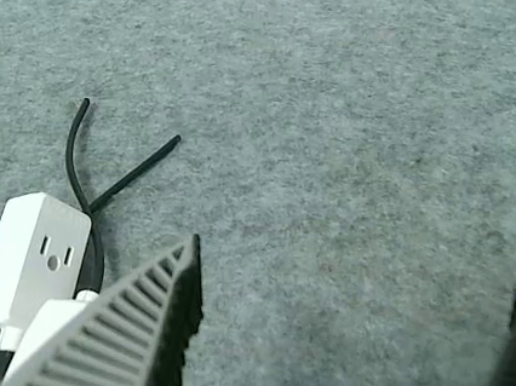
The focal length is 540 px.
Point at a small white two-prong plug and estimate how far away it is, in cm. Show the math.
Pixel: (39, 241)
Edge pixels: (5, 350), (56, 198)
Size in pixels = √((56 − 5)² + (350 − 198)²) = 160 px
Physical size ≈ 5.7 cm
Depth = focal length × physical size / size in pixels = 540 × 5.7 / 160 = 19.2 cm
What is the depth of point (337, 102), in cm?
29.9
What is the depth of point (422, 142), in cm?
27.7
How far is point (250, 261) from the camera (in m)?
0.23
